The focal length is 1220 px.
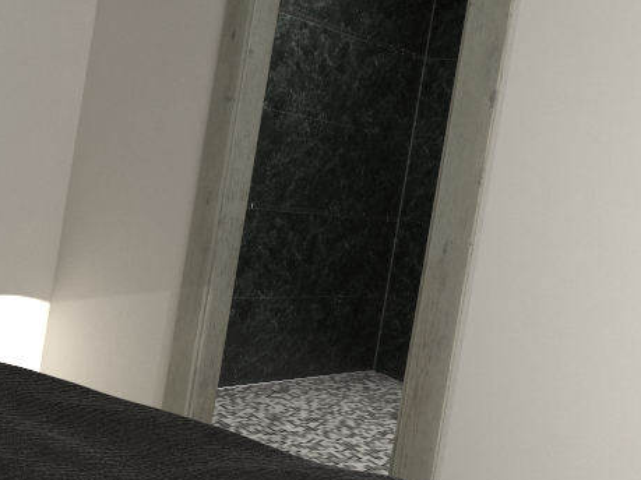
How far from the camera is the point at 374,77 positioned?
25.9 ft

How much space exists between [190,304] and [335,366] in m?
2.97

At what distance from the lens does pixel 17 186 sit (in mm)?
5703

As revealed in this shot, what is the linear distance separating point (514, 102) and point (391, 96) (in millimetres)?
3950

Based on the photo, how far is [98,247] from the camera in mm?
5758

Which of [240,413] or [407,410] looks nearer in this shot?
[407,410]

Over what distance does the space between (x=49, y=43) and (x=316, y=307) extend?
2.75 metres

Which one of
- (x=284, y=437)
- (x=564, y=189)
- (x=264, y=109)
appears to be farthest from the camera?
(x=264, y=109)

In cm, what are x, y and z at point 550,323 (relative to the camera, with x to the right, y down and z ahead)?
(78, 28, 408)

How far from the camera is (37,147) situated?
18.9 ft

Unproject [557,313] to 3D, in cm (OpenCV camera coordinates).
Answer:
(80, 25, 407)

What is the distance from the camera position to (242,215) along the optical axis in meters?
5.29

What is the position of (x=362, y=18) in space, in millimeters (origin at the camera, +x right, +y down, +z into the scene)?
(269, -1389, 7672)

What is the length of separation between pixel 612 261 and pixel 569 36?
0.78 meters

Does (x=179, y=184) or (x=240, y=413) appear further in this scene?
(x=240, y=413)

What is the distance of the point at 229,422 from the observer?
20.8 feet

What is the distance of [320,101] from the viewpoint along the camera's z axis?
7460 millimetres

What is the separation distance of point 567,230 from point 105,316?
245 centimetres

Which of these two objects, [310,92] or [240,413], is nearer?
[240,413]

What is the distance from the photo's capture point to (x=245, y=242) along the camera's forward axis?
7.10m

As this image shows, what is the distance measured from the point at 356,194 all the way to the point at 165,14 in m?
2.69

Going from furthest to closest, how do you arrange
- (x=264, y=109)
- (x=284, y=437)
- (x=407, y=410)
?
1. (x=264, y=109)
2. (x=284, y=437)
3. (x=407, y=410)

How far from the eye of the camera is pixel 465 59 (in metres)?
4.32
